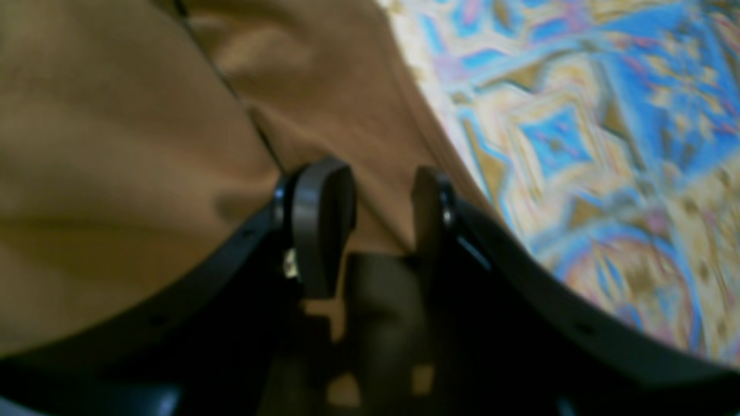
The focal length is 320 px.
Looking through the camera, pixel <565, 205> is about 0.156 meters away.
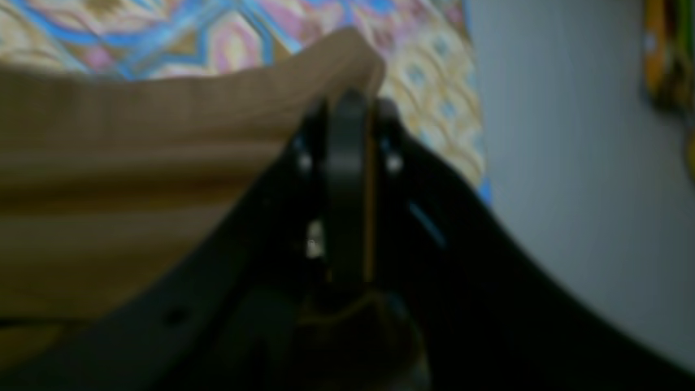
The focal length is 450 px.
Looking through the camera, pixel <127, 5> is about 0.206 meters away.
